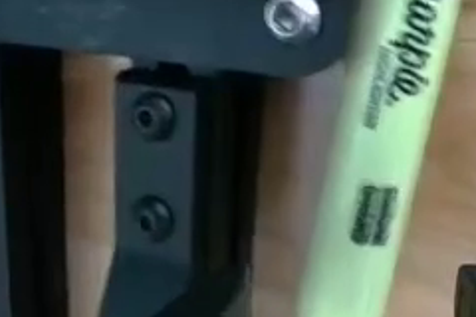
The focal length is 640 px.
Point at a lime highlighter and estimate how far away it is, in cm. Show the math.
Pixel: (393, 84)
Edges: (346, 67), (441, 87)
Span in the image = sqrt((441 - 346)^2 + (87 - 67)^2) = 97 px
Real span: about 1.8 cm
Depth = focal length * real span / span in the image = 640 * 1.8 / 97 = 11.9 cm
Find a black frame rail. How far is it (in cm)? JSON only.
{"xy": [30, 220], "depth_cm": 15.8}
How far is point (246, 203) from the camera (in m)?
0.143
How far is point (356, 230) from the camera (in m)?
0.121
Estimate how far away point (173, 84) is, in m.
0.123
